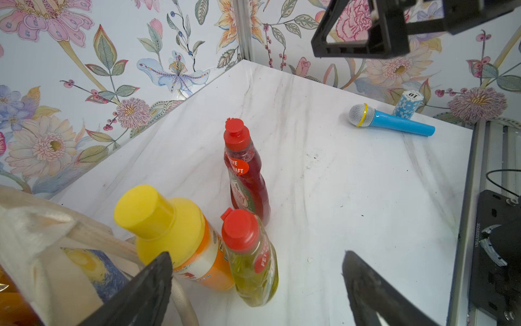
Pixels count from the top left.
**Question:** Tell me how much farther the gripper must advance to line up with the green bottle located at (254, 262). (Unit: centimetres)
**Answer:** About 3.8 centimetres along the axis.

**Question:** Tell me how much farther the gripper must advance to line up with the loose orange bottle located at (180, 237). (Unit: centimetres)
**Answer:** About 3.3 centimetres along the axis.

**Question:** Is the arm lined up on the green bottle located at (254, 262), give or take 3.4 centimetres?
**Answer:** No.

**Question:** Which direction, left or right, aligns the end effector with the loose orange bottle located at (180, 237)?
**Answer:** Left, no doubt.

